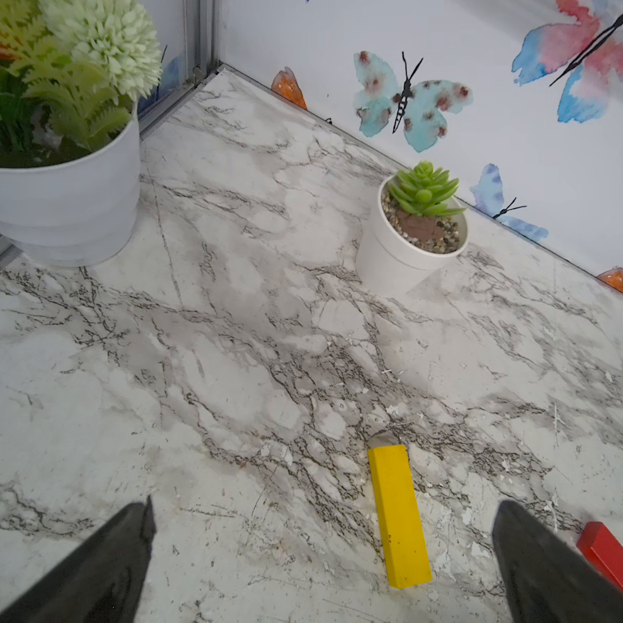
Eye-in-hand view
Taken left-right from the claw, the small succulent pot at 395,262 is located 73 mm right.
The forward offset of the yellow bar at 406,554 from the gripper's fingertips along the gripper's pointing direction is 94 mm.
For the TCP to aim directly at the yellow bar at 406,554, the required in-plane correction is 67 mm right and 175 mm down.
